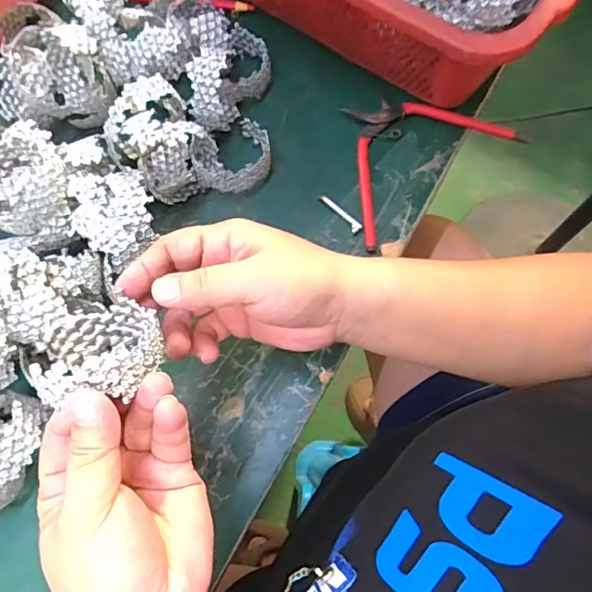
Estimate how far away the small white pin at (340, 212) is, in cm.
37.6
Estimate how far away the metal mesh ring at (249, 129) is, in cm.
38.3
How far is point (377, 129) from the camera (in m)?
0.39
